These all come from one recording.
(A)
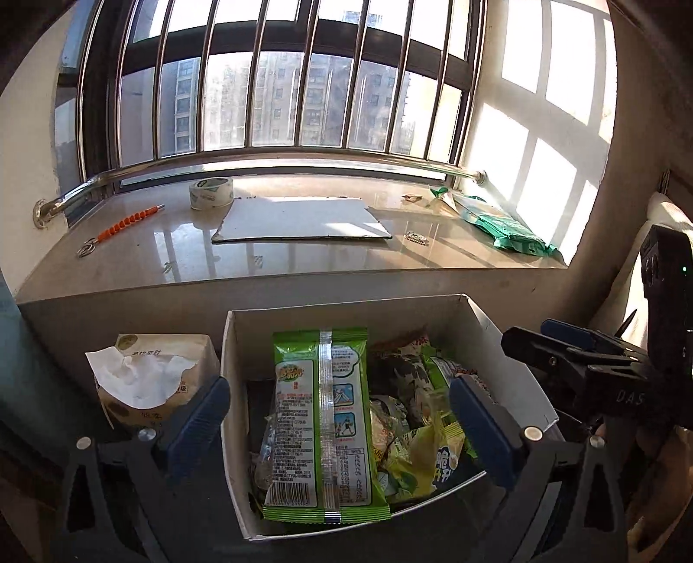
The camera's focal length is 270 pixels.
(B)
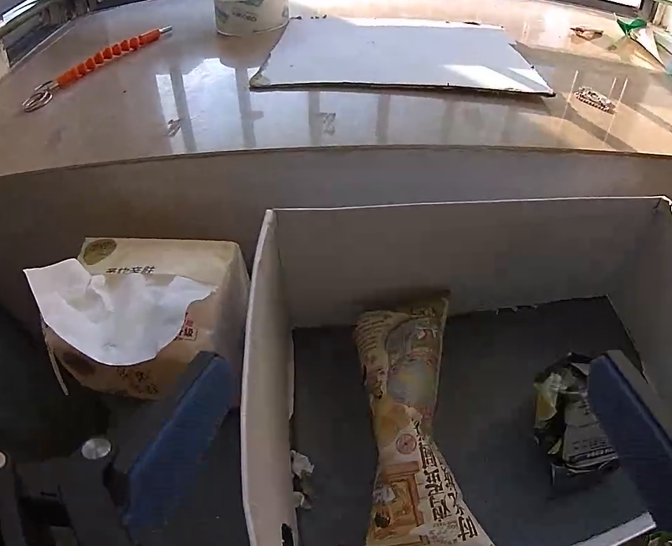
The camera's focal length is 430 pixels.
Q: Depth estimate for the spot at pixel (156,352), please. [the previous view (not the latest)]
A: 22.9 cm
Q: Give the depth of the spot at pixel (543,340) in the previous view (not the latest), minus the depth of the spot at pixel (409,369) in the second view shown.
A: -13.4 cm
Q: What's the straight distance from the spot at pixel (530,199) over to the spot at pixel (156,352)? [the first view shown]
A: 88.9 cm
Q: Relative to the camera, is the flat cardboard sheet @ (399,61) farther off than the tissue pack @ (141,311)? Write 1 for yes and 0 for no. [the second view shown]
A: 1
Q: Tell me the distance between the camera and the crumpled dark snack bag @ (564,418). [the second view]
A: 23.4 cm
